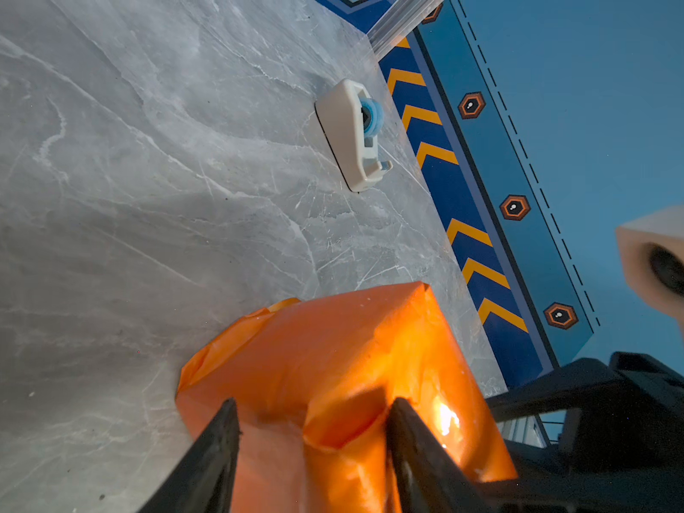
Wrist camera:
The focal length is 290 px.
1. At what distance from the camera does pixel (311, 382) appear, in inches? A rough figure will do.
Approximately 4 inches.
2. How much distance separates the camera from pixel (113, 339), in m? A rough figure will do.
Pixel (113, 339) sits about 0.14 metres away.
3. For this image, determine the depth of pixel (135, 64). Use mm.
I'd say 196 millimetres.
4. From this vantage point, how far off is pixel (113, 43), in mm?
188 millimetres or so.
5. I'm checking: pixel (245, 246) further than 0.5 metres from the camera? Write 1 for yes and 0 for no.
0
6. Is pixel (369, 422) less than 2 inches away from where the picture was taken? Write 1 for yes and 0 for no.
0
